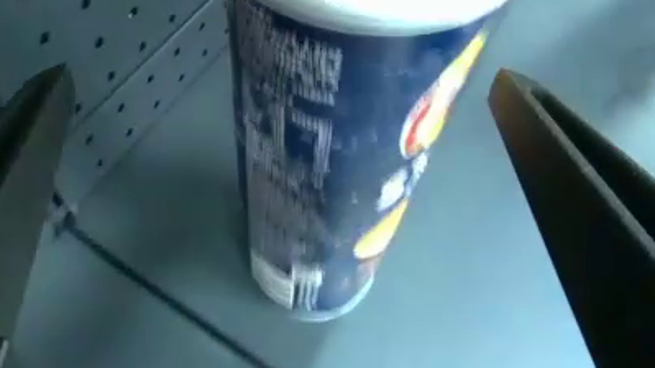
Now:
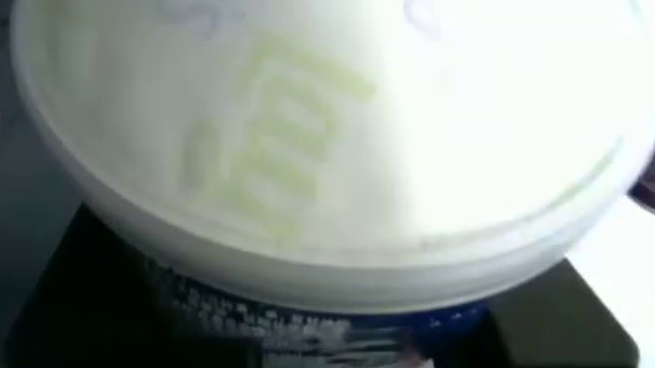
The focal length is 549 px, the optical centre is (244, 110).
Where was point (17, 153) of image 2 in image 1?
[198, 112]
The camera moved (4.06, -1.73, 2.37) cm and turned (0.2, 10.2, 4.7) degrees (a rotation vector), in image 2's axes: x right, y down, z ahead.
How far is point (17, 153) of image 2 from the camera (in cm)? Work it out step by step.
Match in image 1: (198, 112)
Lens distortion: small
With the camera's turn undone = (198, 112) rotated by (-0.2, -10.2, -4.7) degrees = (98, 122)
Parallax in x = 98 - 17 = 81 px
Pixels from centre = 98 - 244 = -146 px
Depth = (focal length · move right - pixels from centre · move ahead) / parallax = (549 · 4.06 - (-146) · 2.37) / 81 = (2228.94 - (-346.02)) / 81 = 2574.96 / 81 = 31.8 cm
